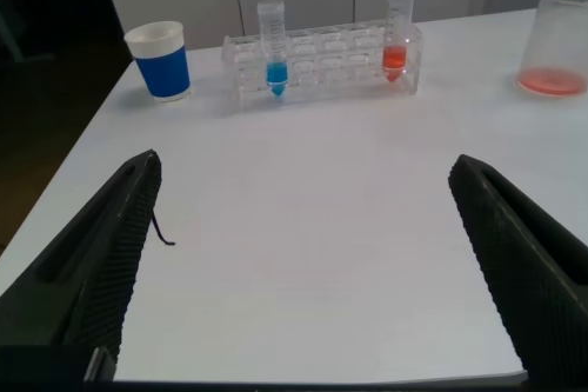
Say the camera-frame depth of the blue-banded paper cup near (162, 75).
The camera is 509 millimetres from the blue-banded paper cup near (162, 75).
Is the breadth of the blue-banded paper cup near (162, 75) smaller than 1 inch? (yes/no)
No.
